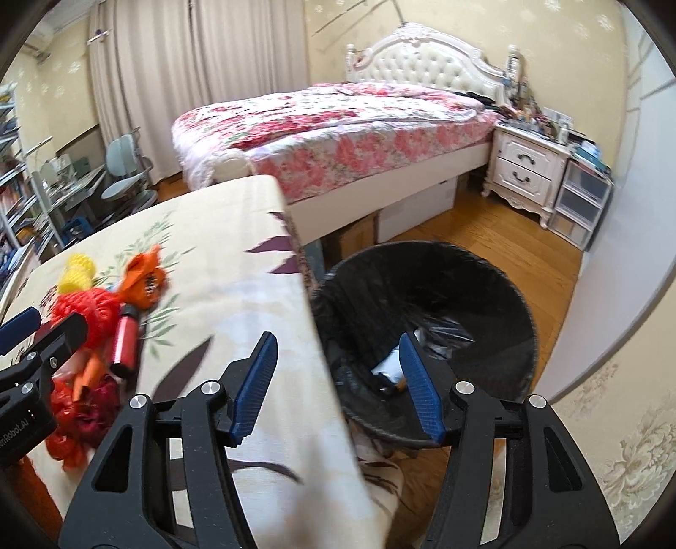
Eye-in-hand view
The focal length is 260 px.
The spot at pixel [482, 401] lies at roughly 66 mm from the camera.
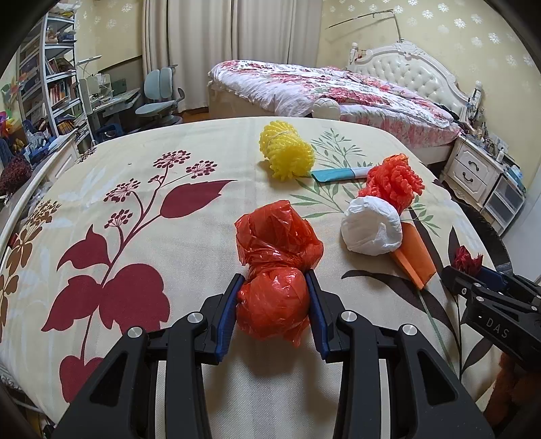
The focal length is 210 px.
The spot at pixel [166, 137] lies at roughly 322 mm from the camera.
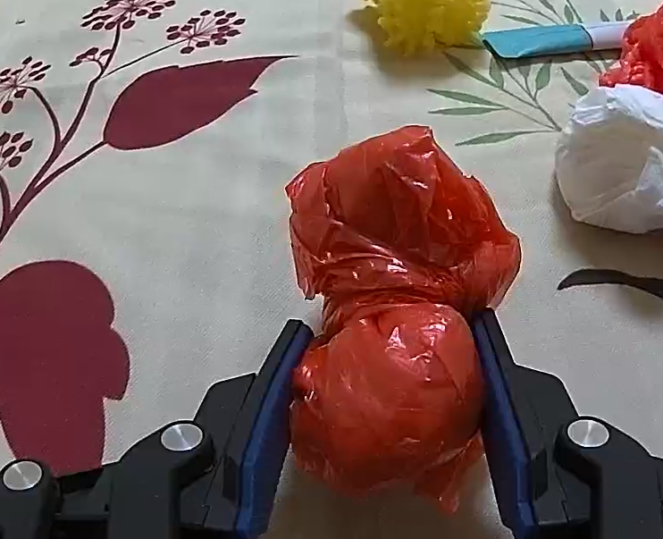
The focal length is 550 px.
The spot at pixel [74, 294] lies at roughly 159 mm from the camera.
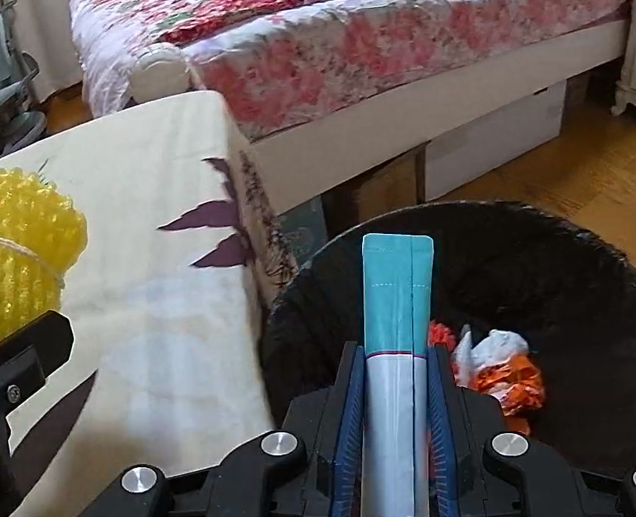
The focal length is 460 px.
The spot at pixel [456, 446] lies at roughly 77 mm from the camera.
